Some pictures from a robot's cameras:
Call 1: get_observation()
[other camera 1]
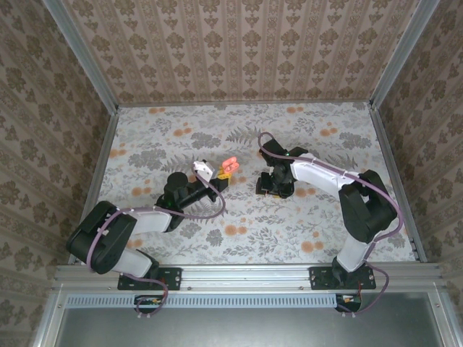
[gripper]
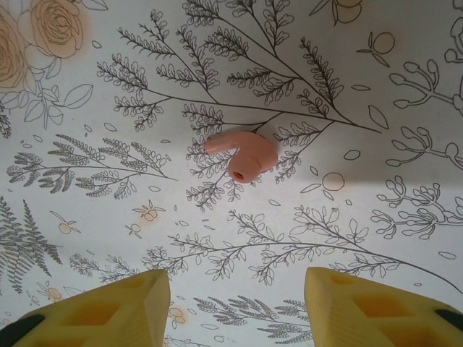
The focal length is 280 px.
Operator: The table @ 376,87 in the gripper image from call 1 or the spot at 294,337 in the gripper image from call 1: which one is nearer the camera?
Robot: The table @ 376,87 in the gripper image from call 1
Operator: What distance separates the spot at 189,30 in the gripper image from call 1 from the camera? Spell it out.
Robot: Eleven centimetres
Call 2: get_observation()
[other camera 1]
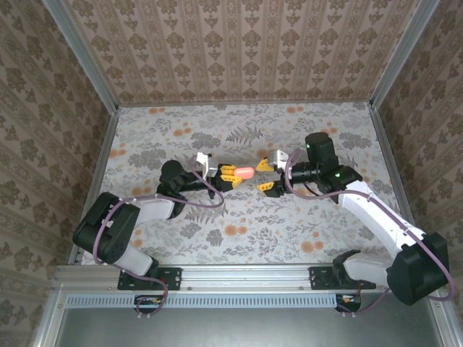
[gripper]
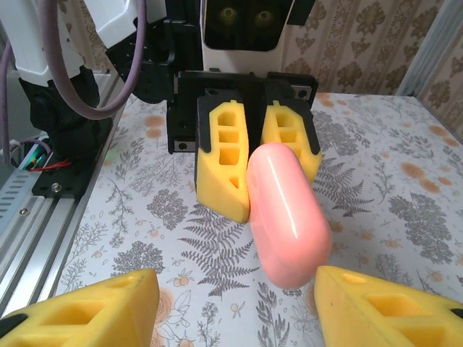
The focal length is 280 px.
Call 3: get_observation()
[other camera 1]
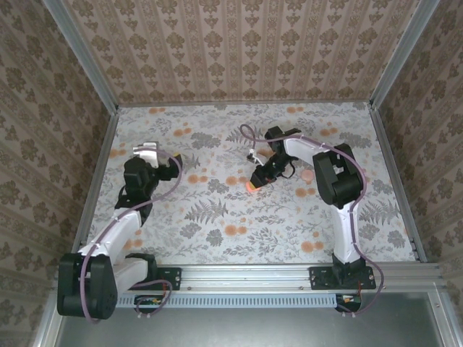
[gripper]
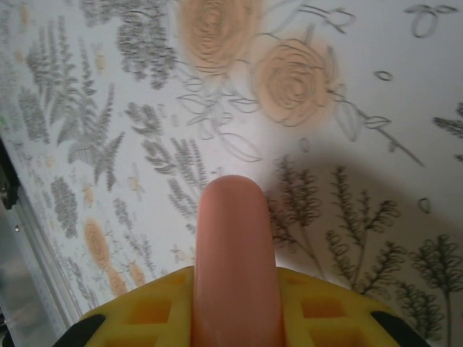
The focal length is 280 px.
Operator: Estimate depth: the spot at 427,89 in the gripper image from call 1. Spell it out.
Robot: Ten centimetres
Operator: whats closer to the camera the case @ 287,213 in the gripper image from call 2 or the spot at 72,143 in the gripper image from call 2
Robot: The case @ 287,213 in the gripper image from call 2
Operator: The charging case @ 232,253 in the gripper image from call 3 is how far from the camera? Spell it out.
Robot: Seven centimetres
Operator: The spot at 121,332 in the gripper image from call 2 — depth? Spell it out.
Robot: Seven centimetres
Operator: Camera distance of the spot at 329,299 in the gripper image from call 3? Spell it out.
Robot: Seven centimetres
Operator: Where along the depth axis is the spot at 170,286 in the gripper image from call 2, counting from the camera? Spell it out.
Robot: Thirty-three centimetres
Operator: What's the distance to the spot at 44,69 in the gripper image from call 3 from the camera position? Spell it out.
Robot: Twenty-two centimetres
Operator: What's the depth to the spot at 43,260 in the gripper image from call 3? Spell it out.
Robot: Thirty-five centimetres
